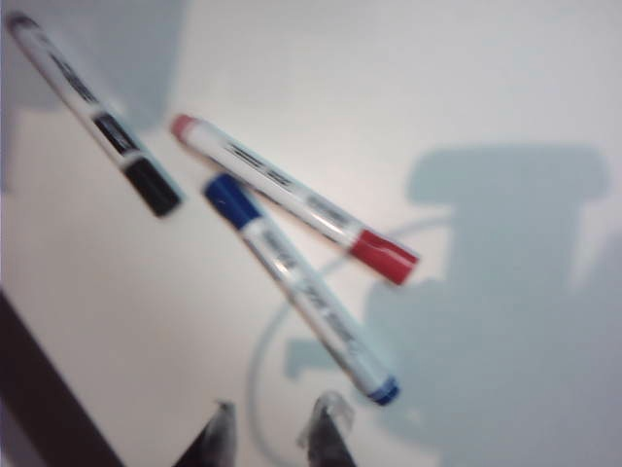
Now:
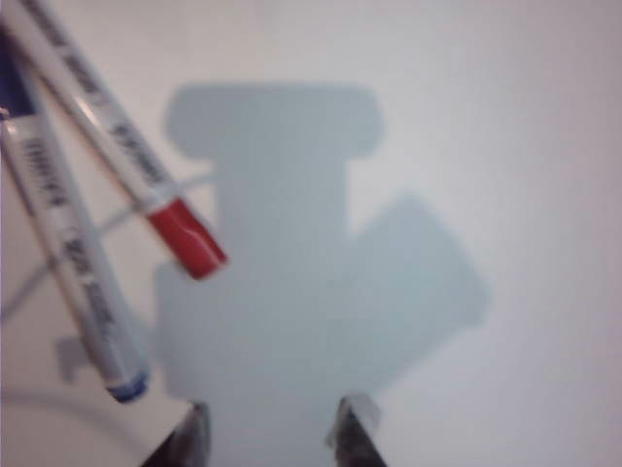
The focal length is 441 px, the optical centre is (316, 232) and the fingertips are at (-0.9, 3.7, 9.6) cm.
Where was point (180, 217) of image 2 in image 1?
[370, 241]
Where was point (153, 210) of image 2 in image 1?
[349, 244]
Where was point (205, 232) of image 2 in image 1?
[392, 245]
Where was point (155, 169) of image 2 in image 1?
[342, 216]
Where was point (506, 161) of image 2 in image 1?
out of view
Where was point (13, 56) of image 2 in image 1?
[238, 187]
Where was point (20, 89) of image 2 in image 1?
[247, 203]
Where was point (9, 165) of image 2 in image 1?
[253, 250]
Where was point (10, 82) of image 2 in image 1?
[241, 203]
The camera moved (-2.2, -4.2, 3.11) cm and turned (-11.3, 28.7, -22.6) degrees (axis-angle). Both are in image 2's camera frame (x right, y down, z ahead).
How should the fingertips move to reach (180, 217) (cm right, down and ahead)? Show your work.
In image 1: (370, 241)
Lens distortion: small
With the camera's turn undone = (370, 241) rotated by (11.3, -28.7, 22.6) degrees = (155, 127)
Disparity in y = 127 - 217 = -90 px
Pixels from centre = 127 - 232 = -105 px
Depth = (focal length * move down - pixels from centre * move ahead) / disparity = (441 * (-4.2) - (-105) * 3.11) / (-90) = (-1852.2 - (-326.55)) / (-90) = -1525.65 / (-90) = 17.0 cm
Right of the camera = (x - centre x) * depth / focal length = (180 - 316) * 17.0 / 441 = -5.2 cm
Down from the camera = (y - centre y) * depth / focal length = (217 - 232) * 17.0 / 441 = -0.6 cm
Offset = (right, down, depth) - fingertips = (-5.2, -0.6, 17.0) - (-0.9, 3.7, 9.6) = (-4.3, -4.3, 7.4) cm
Is that point where the fingertips would close? no
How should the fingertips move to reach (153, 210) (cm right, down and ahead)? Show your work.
In image 1: (349, 244)
Lens distortion: small
With the camera's turn undone = (349, 244) rotated by (11.3, -28.7, 22.6) degrees = (131, 120)
Disparity in y = 120 - 210 = -90 px
Pixels from centre = 120 - 232 = -112 px
Depth = (focal length * move down - pixels from centre * move ahead) / disparity = (441 * (-4.2) - (-112) * 3.11) / (-90) = (-1852.2 - (-348.32)) / (-90) = -1503.88 / (-90) = 16.7 cm
Right of the camera = (x - centre x) * depth / focal length = (153 - 316) * 16.7 / 441 = -6.2 cm
Down from the camera = (y - centre y) * depth / focal length = (210 - 232) * 16.7 / 441 = -0.8 cm
Offset = (right, down, depth) - fingertips = (-6.2, -0.8, 16.7) - (-0.9, 3.7, 9.6) = (-5.3, -4.5, 7.1) cm
Is that point where the fingertips would close? no
